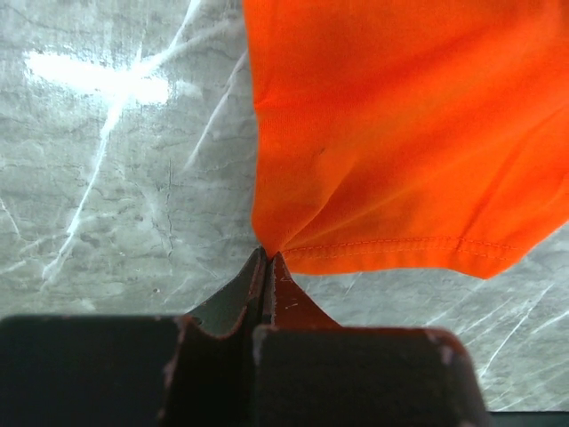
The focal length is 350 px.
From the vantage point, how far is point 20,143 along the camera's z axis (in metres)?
0.121

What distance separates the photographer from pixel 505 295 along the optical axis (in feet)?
0.684

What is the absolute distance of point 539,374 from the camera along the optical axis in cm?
27.2

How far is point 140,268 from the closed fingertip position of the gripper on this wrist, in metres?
0.061

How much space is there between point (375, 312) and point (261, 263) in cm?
10.5

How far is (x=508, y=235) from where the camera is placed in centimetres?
16.5

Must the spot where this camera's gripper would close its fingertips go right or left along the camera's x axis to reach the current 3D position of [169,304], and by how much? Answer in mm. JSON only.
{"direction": "left", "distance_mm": 52}

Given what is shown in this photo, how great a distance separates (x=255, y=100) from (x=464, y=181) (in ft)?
0.313

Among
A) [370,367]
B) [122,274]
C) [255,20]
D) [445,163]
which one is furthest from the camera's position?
[122,274]

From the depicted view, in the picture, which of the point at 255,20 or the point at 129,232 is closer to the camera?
the point at 255,20

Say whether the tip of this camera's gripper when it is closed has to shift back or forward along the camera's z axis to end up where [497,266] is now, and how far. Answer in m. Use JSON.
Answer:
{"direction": "forward", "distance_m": 0.025}

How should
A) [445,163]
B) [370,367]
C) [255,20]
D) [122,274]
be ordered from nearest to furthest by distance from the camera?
[370,367] < [255,20] < [445,163] < [122,274]

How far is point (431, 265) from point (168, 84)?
5.74 inches

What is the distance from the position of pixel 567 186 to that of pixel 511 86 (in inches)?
2.37

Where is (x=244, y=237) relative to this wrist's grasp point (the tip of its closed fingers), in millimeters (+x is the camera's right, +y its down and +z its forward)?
(-11, -8, 9)

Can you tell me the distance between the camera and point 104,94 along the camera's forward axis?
116 mm

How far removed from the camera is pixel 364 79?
0.395ft

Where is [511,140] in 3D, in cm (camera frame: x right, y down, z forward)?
(9.3, -3.1, 14.0)

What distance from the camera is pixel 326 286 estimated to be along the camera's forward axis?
18.3cm

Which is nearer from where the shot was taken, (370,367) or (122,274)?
(370,367)

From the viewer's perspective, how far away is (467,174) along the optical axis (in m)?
0.148

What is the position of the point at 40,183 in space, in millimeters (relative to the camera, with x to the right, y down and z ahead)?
(-92, -12, 131)

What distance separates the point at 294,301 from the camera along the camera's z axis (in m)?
0.090

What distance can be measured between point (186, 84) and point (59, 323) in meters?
0.101

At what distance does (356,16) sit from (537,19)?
2.48 inches

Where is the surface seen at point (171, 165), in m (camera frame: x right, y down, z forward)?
(-0.043, -0.019, 0.134)
